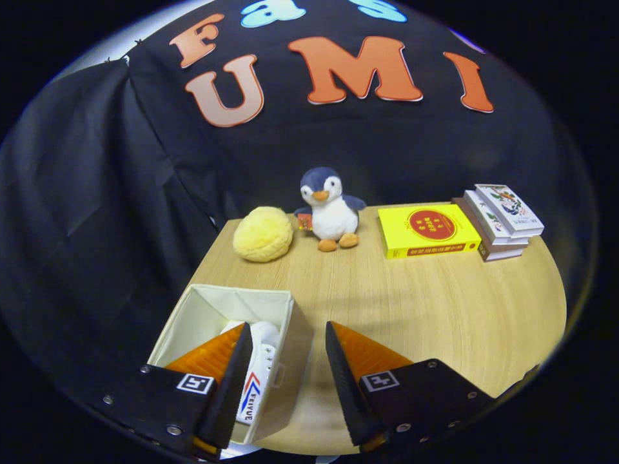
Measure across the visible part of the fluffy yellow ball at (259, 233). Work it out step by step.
Real size ≈ 14.8 cm
Edges: (237, 228), (292, 241)
Apparent size = √((292 - 237)² + (241 - 228)²) = 57 px
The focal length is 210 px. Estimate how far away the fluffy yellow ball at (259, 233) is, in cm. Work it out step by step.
Distance = focal length · real size / apparent size = 210 · 14.8 / 57 = 54.5 cm
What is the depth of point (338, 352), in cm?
9.9
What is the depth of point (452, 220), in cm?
44.6
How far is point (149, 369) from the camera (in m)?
0.07
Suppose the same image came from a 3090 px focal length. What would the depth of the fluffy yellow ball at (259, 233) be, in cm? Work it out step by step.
Distance = focal length · real size / apparent size = 3090 · 14.8 / 57 = 802.3 cm
